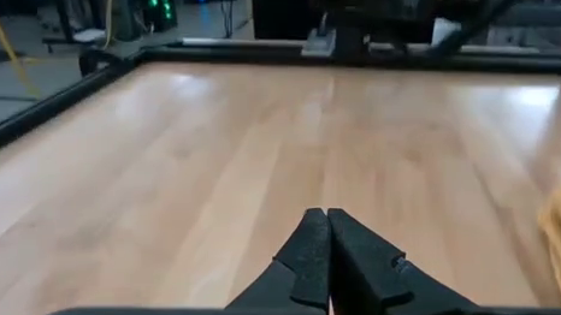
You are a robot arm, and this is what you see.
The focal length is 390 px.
- Which object lies further away from the lens, the surface at (x=399, y=244) or the surface at (x=166, y=99)?
- The surface at (x=166, y=99)
- What is the distance between the camera and the surface at (x=557, y=268)? Round it. Spell it out.
- Twenty-five centimetres
- How far do you reckon the surface at (x=557, y=268) is from the surface at (x=234, y=97)? Round it. Spell it out.
- Forty-four centimetres
- How far into the scene is the surface at (x=503, y=249), counting from the camera? Round it. Spell it out.
- Twenty-nine centimetres
- Does the surface at (x=234, y=97) lie farther from the camera than the surface at (x=551, y=148)?
- Yes
